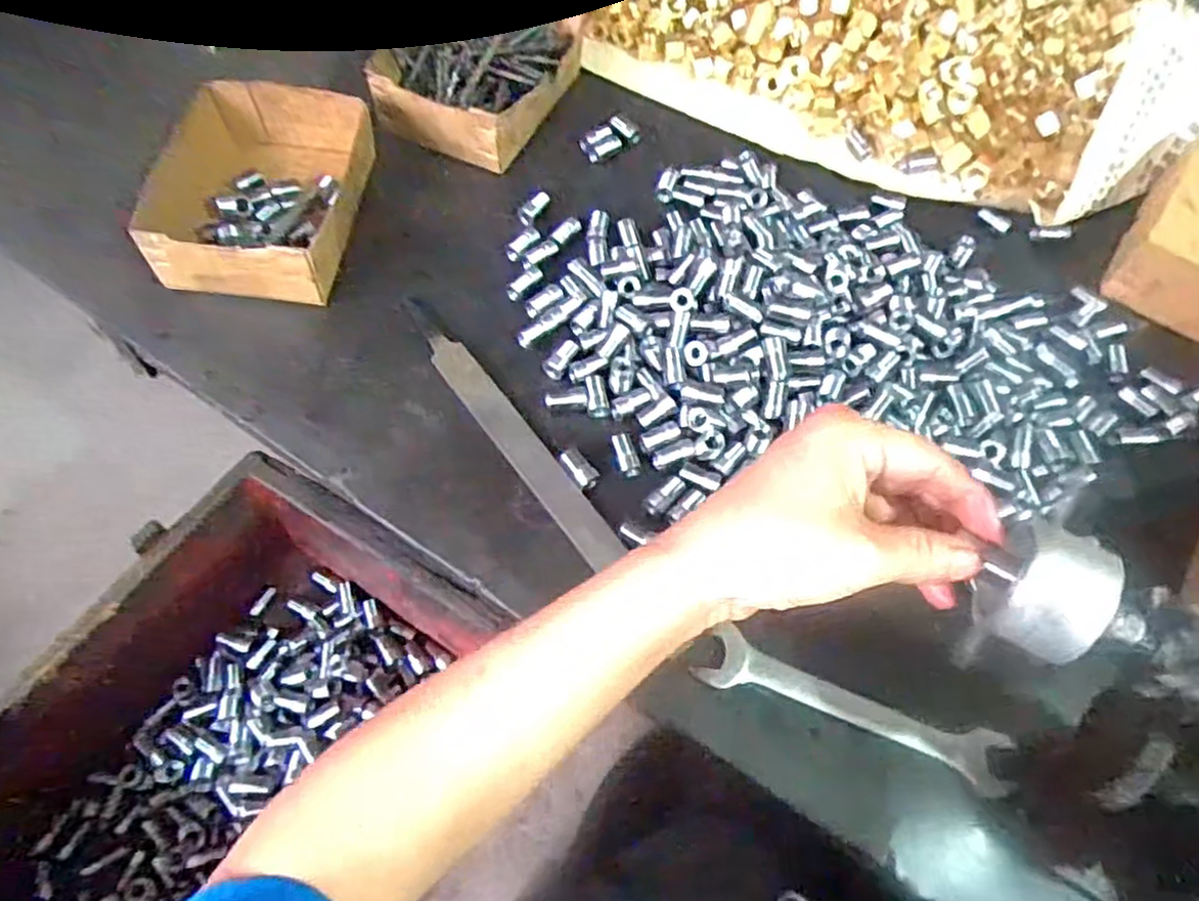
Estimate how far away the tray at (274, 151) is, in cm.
53.5
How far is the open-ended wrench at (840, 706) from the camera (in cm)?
40.5
